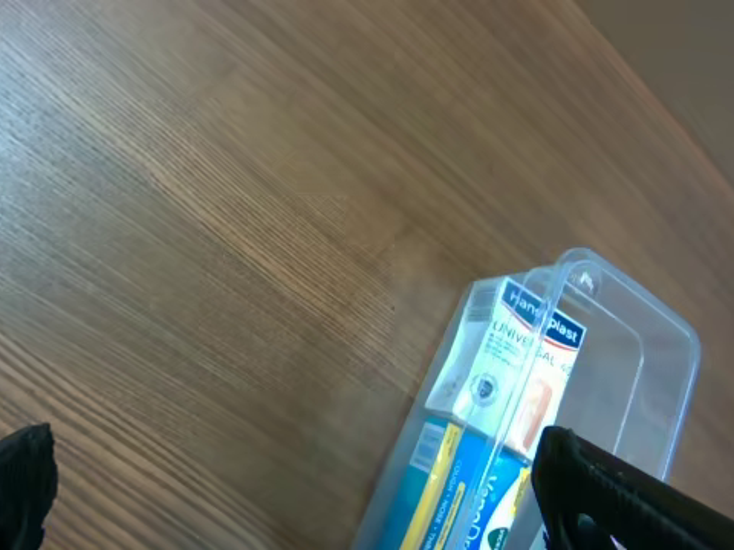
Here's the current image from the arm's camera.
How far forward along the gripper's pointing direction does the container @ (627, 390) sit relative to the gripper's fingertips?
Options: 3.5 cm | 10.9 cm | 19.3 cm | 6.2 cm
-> 19.3 cm
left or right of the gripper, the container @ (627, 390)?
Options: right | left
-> right
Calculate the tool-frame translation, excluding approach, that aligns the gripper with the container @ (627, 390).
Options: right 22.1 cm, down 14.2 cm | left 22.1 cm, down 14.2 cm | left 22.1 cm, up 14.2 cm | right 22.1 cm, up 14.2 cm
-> right 22.1 cm, down 14.2 cm
